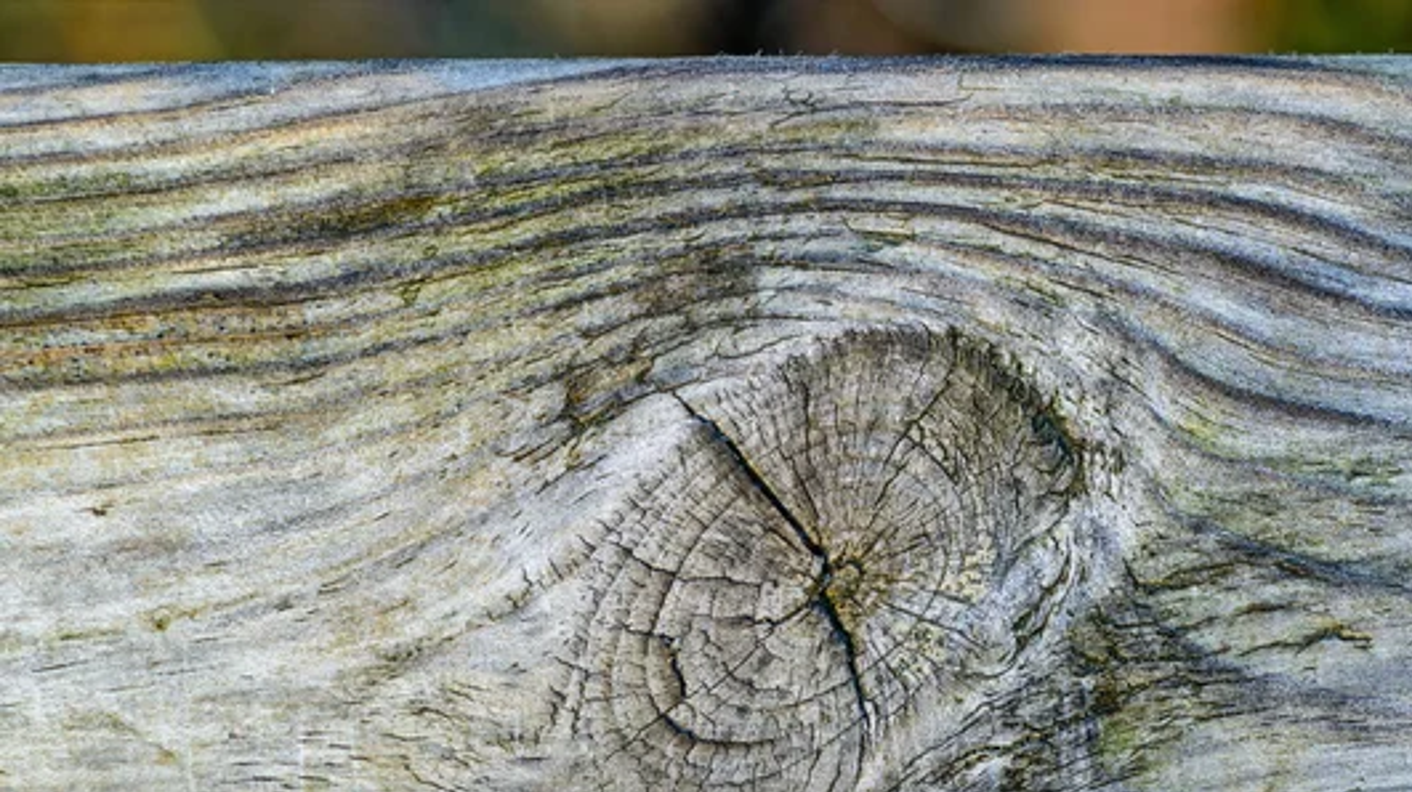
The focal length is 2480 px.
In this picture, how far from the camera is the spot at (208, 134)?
Approximately 27 cm.
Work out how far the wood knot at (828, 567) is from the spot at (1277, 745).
Somewhere around 5 cm.
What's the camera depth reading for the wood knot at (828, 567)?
Roughly 26 cm from the viewpoint.
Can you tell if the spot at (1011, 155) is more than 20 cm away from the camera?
yes
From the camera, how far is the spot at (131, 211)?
Its depth is about 27 cm.
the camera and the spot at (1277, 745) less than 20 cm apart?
no
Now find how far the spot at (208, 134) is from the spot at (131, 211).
Around 1 cm, point to point.
